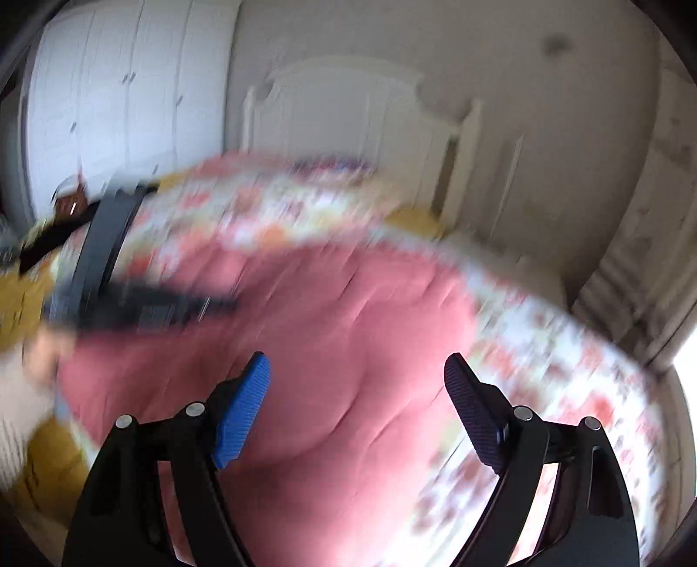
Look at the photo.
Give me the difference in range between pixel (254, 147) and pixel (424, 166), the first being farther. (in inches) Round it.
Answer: approx. 21 in
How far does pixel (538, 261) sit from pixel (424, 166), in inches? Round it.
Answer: approx. 25 in
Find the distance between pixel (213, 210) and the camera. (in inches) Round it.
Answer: approx. 16 in
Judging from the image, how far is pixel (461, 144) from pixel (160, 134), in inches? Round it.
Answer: approx. 75 in
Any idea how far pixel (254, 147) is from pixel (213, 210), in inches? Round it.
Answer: approx. 58 in
